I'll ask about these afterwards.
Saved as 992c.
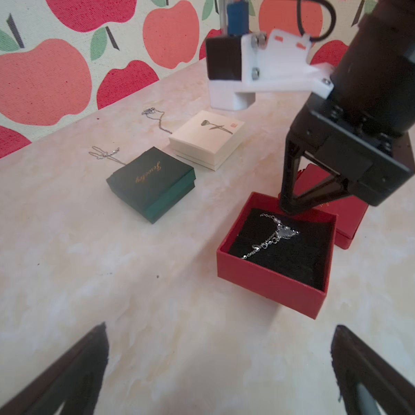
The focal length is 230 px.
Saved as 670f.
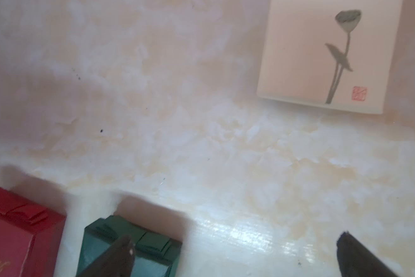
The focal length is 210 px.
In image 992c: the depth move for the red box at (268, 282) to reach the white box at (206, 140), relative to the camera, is farther
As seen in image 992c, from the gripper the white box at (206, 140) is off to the left.
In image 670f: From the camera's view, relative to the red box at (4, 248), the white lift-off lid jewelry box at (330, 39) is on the right.
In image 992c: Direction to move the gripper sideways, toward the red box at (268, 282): right.
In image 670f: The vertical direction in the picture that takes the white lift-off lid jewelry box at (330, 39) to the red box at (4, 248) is down.
